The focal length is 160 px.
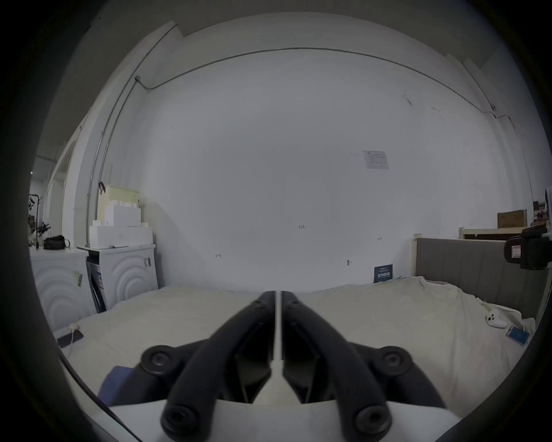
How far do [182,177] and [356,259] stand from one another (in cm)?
159.7

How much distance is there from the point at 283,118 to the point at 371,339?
1542 millimetres

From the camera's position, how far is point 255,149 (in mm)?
1210

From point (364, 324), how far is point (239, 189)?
45.63 inches

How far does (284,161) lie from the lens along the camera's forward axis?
118.2cm

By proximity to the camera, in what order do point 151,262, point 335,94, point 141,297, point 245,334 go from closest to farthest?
point 245,334 < point 141,297 < point 151,262 < point 335,94

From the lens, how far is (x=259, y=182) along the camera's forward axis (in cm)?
119.2

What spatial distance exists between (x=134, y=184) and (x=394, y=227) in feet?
8.527

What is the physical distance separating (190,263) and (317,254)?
3.343 ft

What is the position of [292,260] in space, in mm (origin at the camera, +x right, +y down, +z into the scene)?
(112, 275, 1136)

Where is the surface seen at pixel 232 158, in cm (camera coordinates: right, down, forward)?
(-35.8, -50.8, 122.7)

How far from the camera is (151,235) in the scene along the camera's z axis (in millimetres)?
1170

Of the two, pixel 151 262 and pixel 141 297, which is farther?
pixel 151 262

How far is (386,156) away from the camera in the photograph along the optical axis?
1.102 metres

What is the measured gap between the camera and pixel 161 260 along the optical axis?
1254mm

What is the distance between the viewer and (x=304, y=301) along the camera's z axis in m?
0.886

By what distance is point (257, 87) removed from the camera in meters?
1.248

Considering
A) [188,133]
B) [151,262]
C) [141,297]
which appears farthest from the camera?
[188,133]

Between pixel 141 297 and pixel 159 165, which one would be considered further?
pixel 159 165

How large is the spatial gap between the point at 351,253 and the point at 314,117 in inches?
44.90

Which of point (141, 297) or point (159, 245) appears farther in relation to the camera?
point (159, 245)

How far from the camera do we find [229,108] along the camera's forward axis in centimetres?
126.2

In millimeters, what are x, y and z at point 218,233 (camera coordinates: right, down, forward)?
(-445, 92, 1205)
